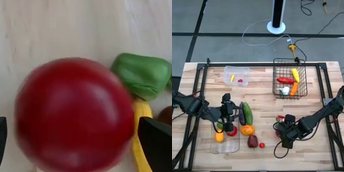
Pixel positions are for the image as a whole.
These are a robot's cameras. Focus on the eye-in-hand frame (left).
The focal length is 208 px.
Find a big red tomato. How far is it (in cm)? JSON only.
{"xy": [72, 117], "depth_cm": 9.4}
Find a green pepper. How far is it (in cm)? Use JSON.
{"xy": [142, 74], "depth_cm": 13.1}
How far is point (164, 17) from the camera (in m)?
0.157
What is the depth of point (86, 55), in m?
0.155
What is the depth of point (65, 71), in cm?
9.9
